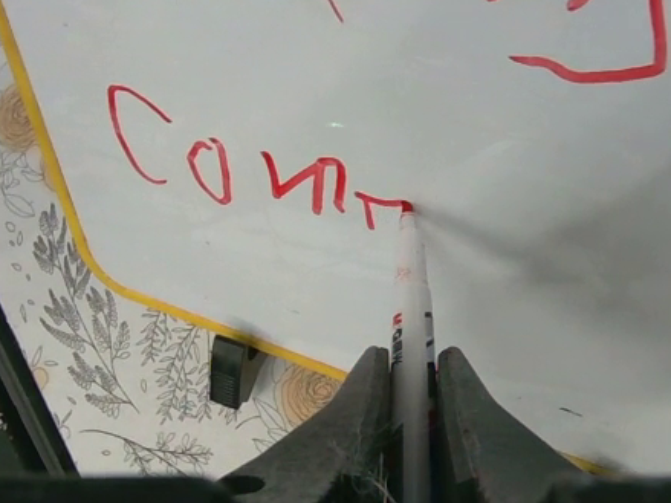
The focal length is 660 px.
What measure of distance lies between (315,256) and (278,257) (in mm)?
16

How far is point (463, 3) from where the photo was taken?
146 mm

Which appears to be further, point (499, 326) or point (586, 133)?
point (499, 326)

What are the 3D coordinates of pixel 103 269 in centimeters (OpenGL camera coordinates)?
(-9.5, -0.8, -28.7)

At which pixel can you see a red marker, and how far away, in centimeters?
(418,312), 15.1 centimeters

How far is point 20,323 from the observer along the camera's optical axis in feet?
1.095

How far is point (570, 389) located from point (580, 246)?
0.189 feet

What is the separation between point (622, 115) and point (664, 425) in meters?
0.106

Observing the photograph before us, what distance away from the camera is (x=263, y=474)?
78mm

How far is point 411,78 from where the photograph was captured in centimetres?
16.4

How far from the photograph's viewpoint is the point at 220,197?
0.738ft

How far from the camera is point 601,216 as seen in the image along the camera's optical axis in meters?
0.161

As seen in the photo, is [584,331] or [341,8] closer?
[341,8]

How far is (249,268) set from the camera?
0.241m

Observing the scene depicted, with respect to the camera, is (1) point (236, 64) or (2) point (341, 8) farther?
(1) point (236, 64)

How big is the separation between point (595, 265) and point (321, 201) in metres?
0.083

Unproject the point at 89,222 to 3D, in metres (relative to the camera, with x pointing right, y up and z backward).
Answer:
(-0.094, 0.011, -0.269)

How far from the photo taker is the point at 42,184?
1.143 feet
